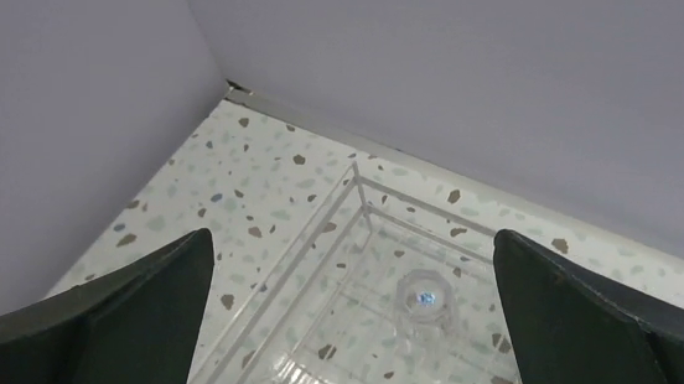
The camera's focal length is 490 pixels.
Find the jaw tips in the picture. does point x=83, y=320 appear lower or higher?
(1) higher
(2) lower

(2)

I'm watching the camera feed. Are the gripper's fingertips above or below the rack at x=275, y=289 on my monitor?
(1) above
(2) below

(1)

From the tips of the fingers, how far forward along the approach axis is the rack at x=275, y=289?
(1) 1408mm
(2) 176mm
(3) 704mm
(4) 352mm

(2)

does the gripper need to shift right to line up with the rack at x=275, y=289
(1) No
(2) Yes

(1)

